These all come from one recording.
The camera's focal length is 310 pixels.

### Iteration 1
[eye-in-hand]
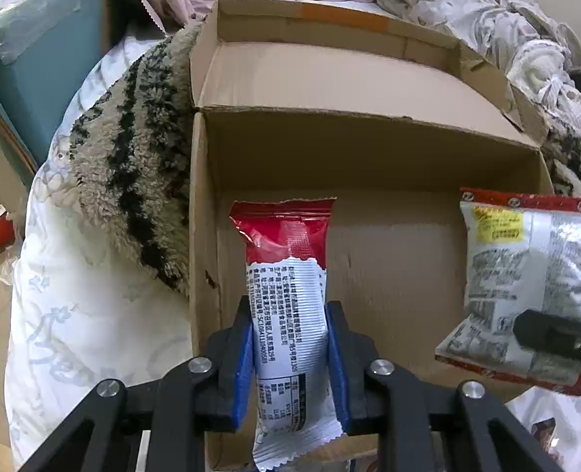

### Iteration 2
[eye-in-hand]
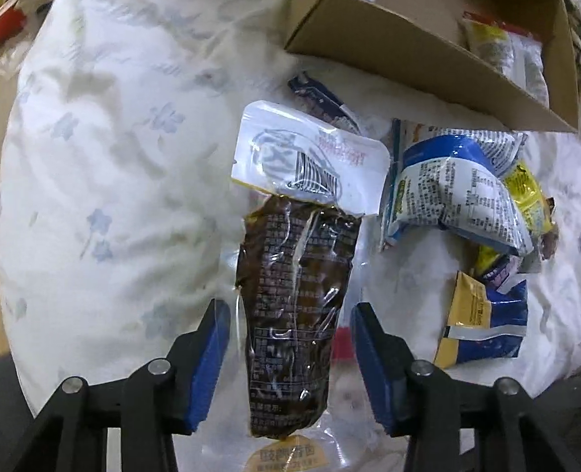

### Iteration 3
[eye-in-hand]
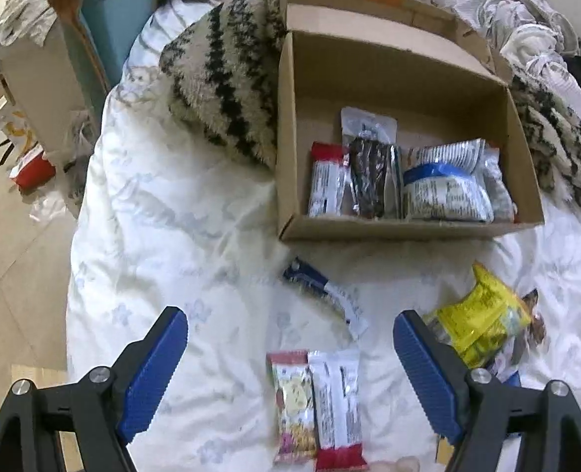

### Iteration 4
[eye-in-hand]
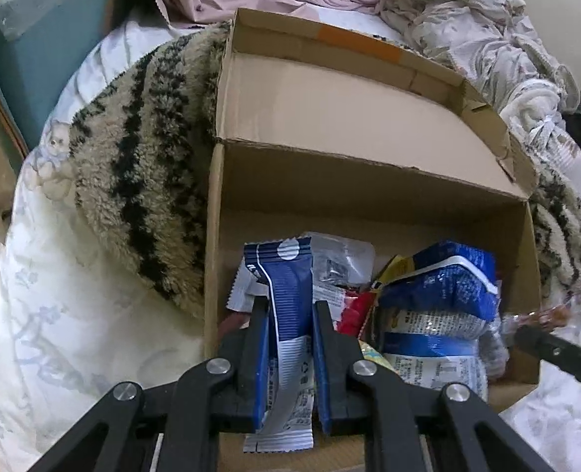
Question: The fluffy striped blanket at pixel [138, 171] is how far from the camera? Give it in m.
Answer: about 0.204 m

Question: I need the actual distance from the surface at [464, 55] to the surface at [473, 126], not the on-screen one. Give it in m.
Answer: about 0.475 m

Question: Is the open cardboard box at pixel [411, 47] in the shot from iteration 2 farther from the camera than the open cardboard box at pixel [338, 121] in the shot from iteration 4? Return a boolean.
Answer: false

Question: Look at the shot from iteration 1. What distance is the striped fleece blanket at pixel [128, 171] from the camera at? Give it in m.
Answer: about 0.204 m

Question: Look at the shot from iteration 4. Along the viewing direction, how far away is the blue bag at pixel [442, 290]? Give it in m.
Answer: about 0.200 m

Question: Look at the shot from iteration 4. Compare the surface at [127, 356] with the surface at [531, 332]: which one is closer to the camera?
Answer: the surface at [531, 332]

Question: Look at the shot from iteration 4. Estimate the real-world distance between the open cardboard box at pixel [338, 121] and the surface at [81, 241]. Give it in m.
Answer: about 0.255 m

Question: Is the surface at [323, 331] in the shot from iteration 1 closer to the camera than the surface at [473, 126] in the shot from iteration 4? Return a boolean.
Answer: true

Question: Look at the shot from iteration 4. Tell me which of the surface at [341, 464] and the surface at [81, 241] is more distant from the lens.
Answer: the surface at [81, 241]

